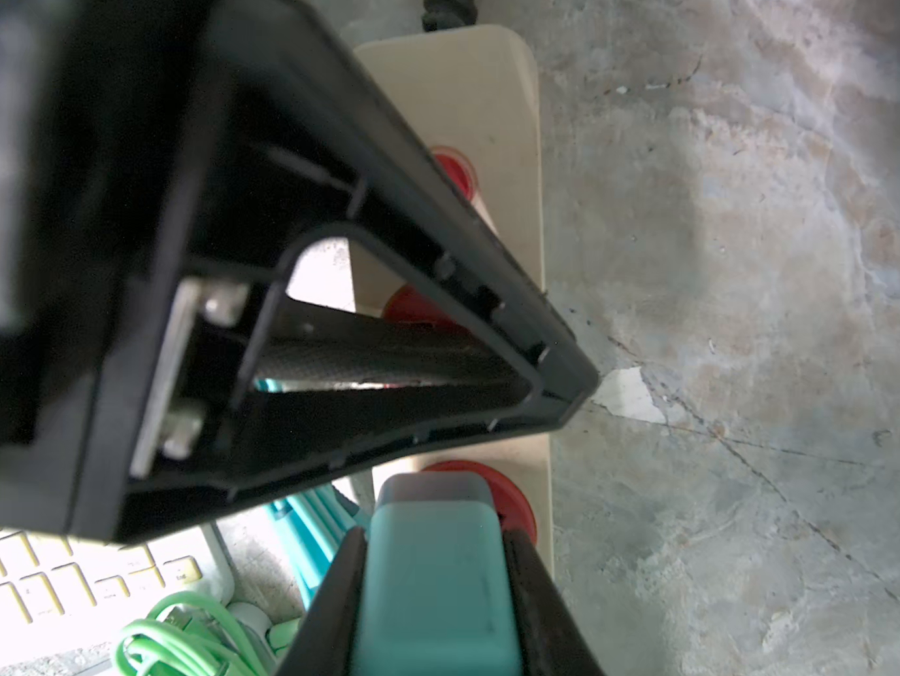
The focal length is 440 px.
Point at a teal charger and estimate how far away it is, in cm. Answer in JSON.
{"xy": [435, 631], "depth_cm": 6.8}
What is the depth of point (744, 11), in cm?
11.2
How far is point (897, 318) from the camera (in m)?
0.120
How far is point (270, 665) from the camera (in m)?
0.153
